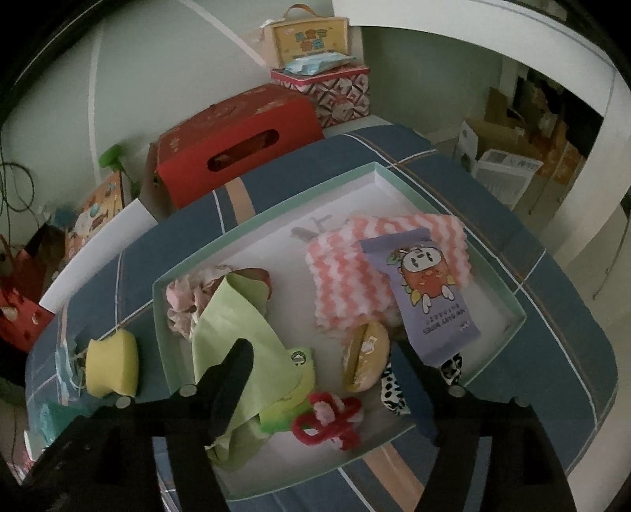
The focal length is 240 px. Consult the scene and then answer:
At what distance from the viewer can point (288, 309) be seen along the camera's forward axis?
212 mm

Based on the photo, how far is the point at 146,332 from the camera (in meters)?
0.224

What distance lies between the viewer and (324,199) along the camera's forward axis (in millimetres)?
258

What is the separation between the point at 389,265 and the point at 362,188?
151 mm

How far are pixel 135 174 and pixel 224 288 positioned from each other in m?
0.597

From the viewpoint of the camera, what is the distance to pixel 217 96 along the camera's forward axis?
1.505 ft

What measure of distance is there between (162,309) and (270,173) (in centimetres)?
23.2

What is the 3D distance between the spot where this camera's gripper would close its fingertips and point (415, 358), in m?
0.054

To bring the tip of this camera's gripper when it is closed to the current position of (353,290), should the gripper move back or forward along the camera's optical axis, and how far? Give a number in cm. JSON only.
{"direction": "forward", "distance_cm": 5.7}

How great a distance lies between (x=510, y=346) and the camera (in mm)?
160

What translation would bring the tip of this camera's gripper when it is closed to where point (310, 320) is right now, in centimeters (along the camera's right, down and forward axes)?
(-0.8, 0.0, 7.5)

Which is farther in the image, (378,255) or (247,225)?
(247,225)

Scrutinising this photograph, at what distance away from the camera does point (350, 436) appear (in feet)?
0.449

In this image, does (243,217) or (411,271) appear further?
(243,217)

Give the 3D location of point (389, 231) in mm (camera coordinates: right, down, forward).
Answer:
(51, -33, 168)

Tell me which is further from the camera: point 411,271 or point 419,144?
point 419,144

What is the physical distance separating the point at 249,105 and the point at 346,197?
13.89 inches

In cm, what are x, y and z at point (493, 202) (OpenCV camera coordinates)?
(22.0, -9.6, 23.8)

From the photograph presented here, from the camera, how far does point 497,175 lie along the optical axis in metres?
0.418

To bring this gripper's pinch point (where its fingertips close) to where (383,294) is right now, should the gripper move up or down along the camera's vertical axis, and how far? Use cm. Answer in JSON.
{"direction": "up", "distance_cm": 2.3}

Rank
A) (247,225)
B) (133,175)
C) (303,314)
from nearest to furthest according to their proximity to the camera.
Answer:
(303,314) < (247,225) < (133,175)

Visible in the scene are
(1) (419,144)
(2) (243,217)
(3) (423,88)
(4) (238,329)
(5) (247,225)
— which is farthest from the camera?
(3) (423,88)

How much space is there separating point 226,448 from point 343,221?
0.791 ft

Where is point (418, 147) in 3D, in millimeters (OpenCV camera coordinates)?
(148, -197, 305)

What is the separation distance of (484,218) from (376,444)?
253mm

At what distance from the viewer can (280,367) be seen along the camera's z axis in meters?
0.165

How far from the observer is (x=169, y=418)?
0.058 m
